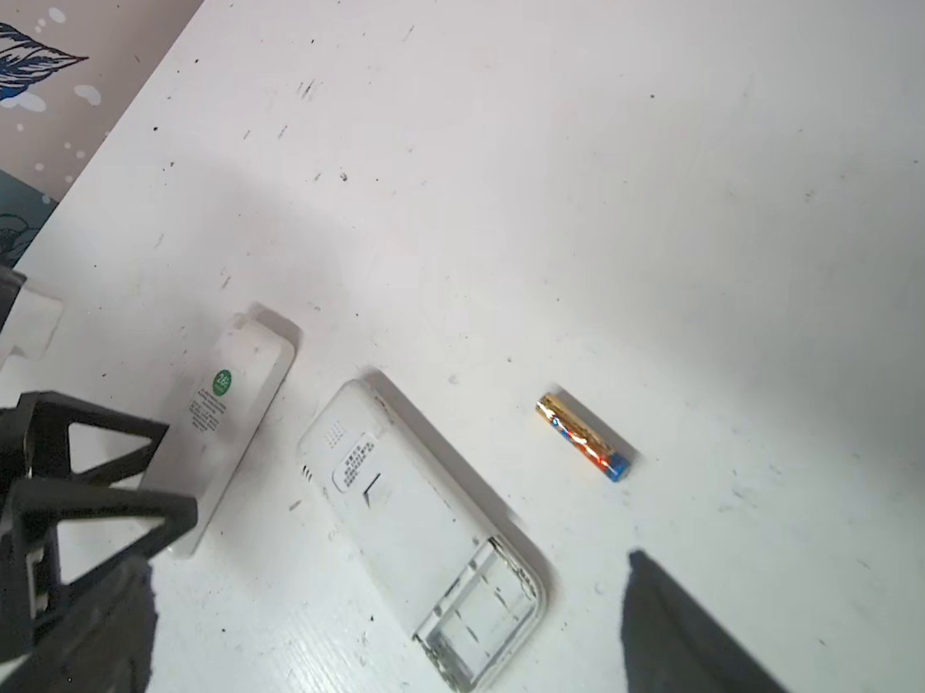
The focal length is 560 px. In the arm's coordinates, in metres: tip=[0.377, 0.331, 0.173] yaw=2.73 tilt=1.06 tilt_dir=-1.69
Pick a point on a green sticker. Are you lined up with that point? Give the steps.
Green sticker: pixel (224, 382)
Where the gripper would land if lowered straight down: (573, 597)
Error right in the image ≈ -0.188 m
Error up in the image ≈ 0.111 m
Image right, in the arm's axes = (cos(yaw), sin(yaw)) = (cos(2.73), sin(2.73)) = (-0.916, 0.400)
Image up, in the arm's axes = (-sin(yaw), cos(yaw)) = (-0.400, -0.916)
Move = error right * image right + error up * image up = -0.188 * (-0.916, 0.400) + 0.111 * (-0.400, -0.916) = (0.128, -0.177) m
New position = tip + move = (0.377, 0.331) + (0.128, -0.177) = (0.505, 0.154) m
Length of the move = sqrt(0.128^2 + (-0.177)^2) = 0.218 m
Lined up (within 0.02 m)? 0.218 >= 0.02, so no
